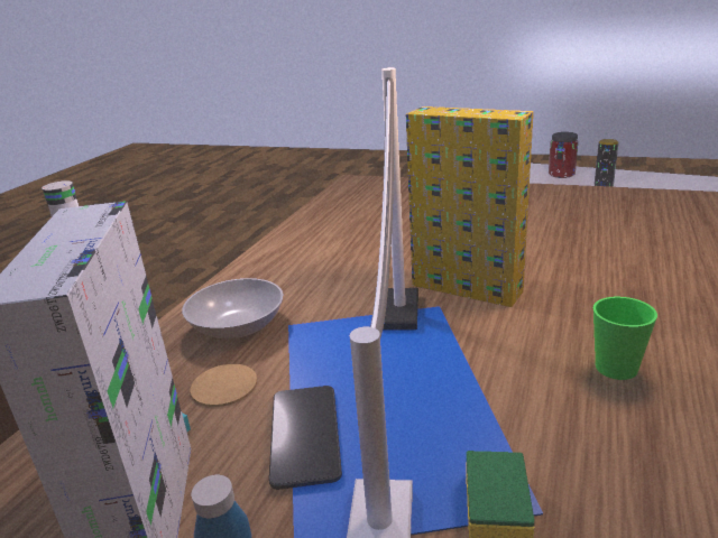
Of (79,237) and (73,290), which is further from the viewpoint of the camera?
(79,237)

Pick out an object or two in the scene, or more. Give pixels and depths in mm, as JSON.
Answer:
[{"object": "coaster", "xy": [223, 385], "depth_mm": 788}, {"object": "sponge", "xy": [498, 495], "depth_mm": 551}, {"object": "phone", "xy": [304, 438], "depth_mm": 674}, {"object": "box", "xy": [469, 201], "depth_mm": 883}]

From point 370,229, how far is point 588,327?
1.735 ft

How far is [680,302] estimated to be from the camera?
0.90m

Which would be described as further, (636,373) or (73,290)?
(636,373)

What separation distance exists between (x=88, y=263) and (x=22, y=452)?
40.8 cm

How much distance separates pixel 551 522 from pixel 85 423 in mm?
423

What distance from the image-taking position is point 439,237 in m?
0.94

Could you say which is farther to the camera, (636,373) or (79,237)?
(636,373)

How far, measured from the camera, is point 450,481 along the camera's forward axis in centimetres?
61.2

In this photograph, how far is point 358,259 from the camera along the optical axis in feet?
3.67

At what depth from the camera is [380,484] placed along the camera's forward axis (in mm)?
523

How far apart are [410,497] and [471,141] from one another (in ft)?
1.63

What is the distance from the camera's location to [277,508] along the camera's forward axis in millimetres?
600

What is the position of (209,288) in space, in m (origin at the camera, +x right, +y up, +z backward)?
(-0.244, -0.032, -0.961)

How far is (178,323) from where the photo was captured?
95.2cm

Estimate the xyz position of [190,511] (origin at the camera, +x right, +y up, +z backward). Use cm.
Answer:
(-17.3, -24.9, -60.4)

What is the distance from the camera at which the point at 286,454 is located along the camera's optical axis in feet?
2.14
